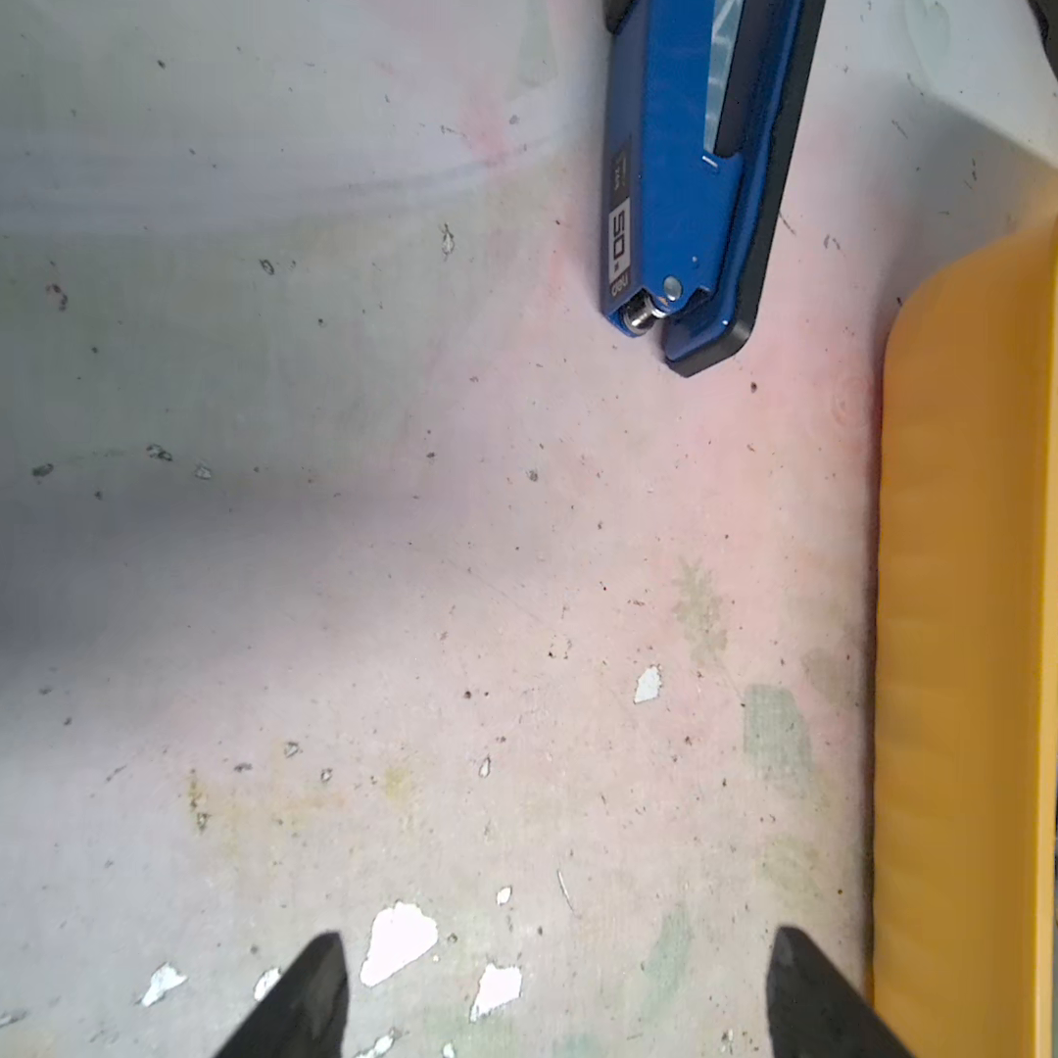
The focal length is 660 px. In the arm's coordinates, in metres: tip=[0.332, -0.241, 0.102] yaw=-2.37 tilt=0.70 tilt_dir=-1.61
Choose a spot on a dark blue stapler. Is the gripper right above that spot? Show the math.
Dark blue stapler: at (696, 140)
Going straight down, the gripper lands at: (379, 774)
Offset right in the picture ≈ 0.080 m
Offset up in the picture ≈ 0.160 m
Picture right, in the arm's axes = (cos(yaw), sin(yaw)) = (cos(-2.37), sin(-2.37)) = (-0.717, -0.697)
Picture up, in the arm's axes = (-sin(yaw), cos(yaw)) = (0.697, -0.717)
Move = offset right × picture right + offset up × picture up = 0.080 × (-0.717, -0.697) + 0.160 × (0.697, -0.717) = (0.054, -0.170) m
Goal = tip + move = (0.332, -0.241) + (0.054, -0.170) = (0.386, -0.411) m
Length of the move = √(0.054² + (-0.170)²) = 0.178 m
Lined up (within 0.02 m)? 0.178 ≥ 0.02, so no
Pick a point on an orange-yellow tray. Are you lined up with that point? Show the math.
Orange-yellow tray: at (960, 649)
Going straight down, the gripper lands at: (379, 774)
Offset right in the picture ≈ 0.179 m
Offset up in the picture ≈ 0.023 m
Picture right, in the arm's axes = (cos(yaw), sin(yaw)) = (cos(-2.37), sin(-2.37)) = (-0.717, -0.697)
Picture up, in the arm's axes = (-sin(yaw), cos(yaw)) = (0.697, -0.717)
Move = offset right × picture right + offset up × picture up = 0.179 × (-0.717, -0.697) + 0.023 × (0.697, -0.717) = (-0.112, -0.141) m
Goal = tip + move = (0.332, -0.241) + (-0.112, -0.141) = (0.220, -0.382) m
Length of the move = √((-0.112)² + (-0.141)²) = 0.180 m
Lined up (within 0.02 m)? 0.180 ≥ 0.02, so no
